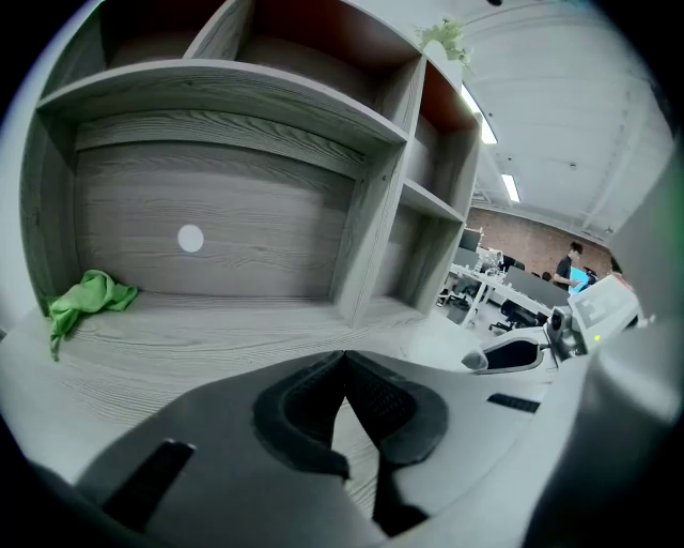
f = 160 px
What depth does the camera see the surface at [435, 186] at? Spell it out. -> Forty centimetres
how far is the surface at [435, 186] from the surface at [307, 346] in real life
Spell it out. -> Fifty-two centimetres
Tell me the distance between the surface at [415, 156] and the surface at [437, 259]. Spell it out. -> Twenty-nine centimetres
Looking at this photo, what's the depth of the surface at [307, 346]? Spell it out. -> Twenty-three centimetres
Any idea how far the surface at [309, 133] is from the surface at [472, 297]? Spell it out. -> Three hundred forty-three centimetres
Depth of the surface at [437, 259] from the viewer? Spell it out. -> Forty-one centimetres
Which is farther out, the surface at [472, 297] or the surface at [347, 194]? -> The surface at [472, 297]
camera to the surface at [415, 156] distance pls
Spell it out. -> Thirty-five centimetres
